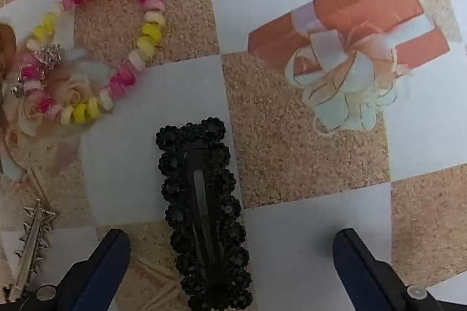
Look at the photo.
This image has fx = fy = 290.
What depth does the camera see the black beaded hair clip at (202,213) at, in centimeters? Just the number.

10.6

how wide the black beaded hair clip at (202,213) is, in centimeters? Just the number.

2.8

